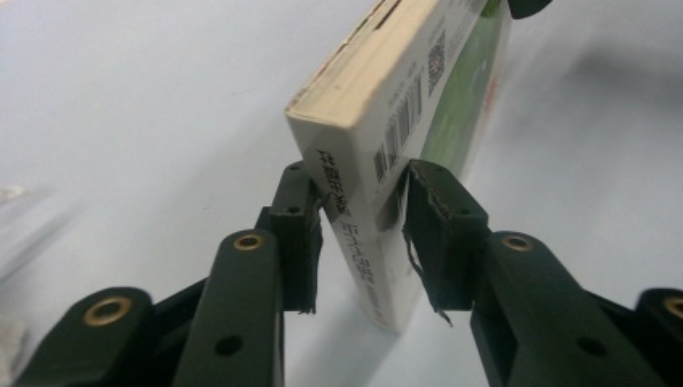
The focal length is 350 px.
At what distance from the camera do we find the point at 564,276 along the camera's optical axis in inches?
2.54

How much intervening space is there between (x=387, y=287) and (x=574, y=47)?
0.922ft

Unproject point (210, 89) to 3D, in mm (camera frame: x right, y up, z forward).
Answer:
(-89, 71, 236)

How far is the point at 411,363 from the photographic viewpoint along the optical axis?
0.162 m

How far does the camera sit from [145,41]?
256mm

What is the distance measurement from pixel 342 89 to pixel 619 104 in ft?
0.898

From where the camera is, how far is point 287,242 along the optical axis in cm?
8.0

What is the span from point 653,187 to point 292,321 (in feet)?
0.773

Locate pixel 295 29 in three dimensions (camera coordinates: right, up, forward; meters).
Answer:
(-0.036, 0.127, 0.271)

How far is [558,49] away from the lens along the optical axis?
0.921 ft

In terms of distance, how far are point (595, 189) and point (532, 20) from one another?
0.167 metres

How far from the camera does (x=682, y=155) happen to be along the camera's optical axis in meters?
0.234

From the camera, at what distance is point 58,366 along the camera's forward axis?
4.9 centimetres

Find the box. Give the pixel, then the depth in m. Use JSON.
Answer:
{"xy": [387, 97], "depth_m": 0.080}

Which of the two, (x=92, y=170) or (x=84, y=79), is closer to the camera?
(x=92, y=170)

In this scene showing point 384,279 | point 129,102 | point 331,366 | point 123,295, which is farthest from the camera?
point 129,102

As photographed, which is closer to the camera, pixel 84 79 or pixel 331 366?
pixel 331 366

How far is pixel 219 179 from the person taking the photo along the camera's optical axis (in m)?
0.202
